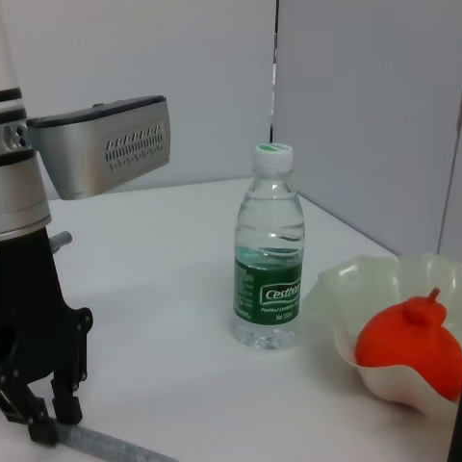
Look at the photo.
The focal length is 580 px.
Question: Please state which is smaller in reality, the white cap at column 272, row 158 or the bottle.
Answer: white cap

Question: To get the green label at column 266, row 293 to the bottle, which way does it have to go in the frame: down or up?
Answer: up

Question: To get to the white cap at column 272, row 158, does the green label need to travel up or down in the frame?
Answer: up

